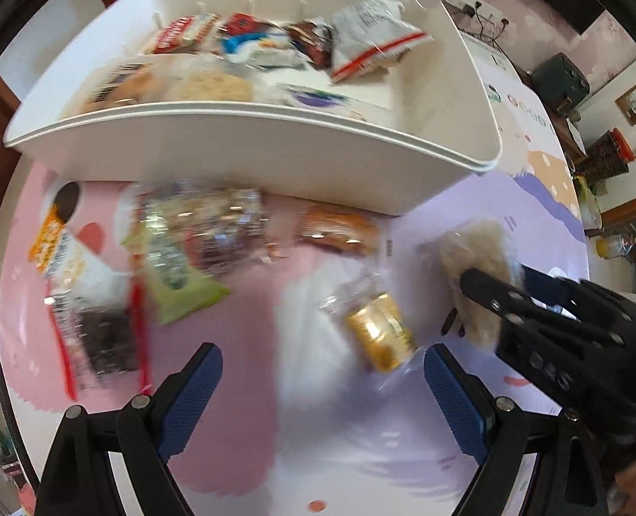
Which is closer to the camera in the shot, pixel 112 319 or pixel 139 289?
pixel 112 319

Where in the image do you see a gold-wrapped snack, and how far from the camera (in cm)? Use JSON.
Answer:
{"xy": [381, 338], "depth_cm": 14.3}

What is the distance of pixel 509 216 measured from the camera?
19.4cm

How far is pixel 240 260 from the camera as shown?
15.9 centimetres

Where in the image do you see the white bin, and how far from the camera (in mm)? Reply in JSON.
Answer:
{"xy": [278, 152], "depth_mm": 116}

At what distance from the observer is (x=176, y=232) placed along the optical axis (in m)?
0.128

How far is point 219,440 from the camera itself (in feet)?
0.433

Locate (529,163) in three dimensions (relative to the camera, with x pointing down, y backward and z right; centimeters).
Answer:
(-11.0, -21.8, 23.5)

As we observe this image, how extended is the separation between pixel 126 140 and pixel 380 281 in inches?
6.74

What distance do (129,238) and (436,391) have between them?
0.567 ft

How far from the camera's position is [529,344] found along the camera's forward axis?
72mm

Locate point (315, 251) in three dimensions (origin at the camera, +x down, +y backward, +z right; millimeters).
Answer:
(-4, -166, -2)

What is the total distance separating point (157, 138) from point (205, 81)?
8.3cm

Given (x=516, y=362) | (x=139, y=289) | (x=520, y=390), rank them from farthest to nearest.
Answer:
(x=520, y=390) → (x=139, y=289) → (x=516, y=362)

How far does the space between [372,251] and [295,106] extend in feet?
0.325

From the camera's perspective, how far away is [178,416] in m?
0.067

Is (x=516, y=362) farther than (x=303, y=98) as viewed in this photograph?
No

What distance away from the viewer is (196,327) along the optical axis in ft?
0.481

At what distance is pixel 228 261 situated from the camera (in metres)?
0.151
